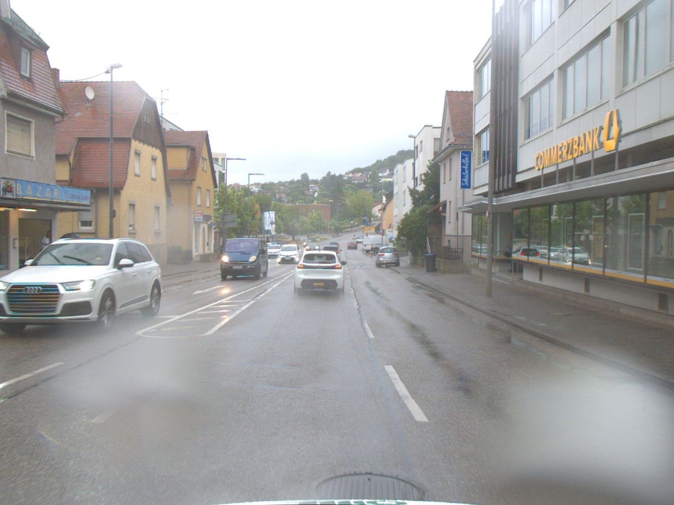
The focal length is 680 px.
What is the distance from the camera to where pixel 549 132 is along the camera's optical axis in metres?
23.4

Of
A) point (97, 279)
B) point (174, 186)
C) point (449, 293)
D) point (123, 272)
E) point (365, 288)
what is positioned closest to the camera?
point (97, 279)

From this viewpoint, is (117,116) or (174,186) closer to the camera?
(117,116)

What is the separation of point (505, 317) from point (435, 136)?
45453 mm

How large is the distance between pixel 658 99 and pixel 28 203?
1976 centimetres

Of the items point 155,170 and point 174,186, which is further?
point 174,186

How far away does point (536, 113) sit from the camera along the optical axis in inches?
1061

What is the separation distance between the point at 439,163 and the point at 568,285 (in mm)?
32190

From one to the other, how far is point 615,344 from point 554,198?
969cm

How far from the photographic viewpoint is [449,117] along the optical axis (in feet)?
161

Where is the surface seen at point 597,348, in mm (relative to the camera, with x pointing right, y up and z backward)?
(4109, -1447, -10843)

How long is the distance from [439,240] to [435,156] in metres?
7.58

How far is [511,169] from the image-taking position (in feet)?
92.6

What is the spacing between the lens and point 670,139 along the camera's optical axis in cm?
1428

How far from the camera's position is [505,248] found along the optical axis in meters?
32.1

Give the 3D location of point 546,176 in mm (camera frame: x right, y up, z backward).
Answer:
(7066, 2462, -23143)

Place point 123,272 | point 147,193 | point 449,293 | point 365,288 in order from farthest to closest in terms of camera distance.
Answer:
1. point 147,193
2. point 365,288
3. point 449,293
4. point 123,272

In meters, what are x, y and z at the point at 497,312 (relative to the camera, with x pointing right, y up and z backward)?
(4.06, -1.44, -17.37)

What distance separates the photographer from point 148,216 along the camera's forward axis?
4162cm

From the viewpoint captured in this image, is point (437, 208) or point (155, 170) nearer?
point (155, 170)

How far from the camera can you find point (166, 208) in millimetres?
45495

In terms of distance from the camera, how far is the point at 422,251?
169 feet

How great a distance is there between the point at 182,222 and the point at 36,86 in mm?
27366
